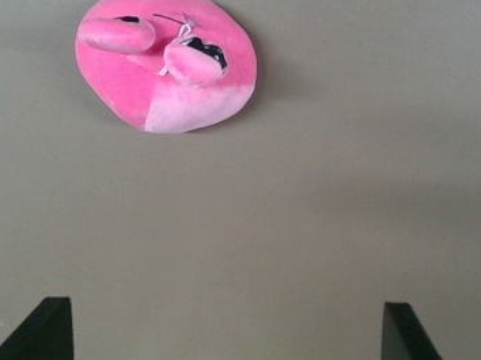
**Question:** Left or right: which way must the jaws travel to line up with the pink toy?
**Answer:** Left.

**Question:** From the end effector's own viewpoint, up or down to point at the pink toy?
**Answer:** Up.

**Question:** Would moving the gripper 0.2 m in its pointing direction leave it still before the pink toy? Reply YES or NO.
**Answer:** YES.

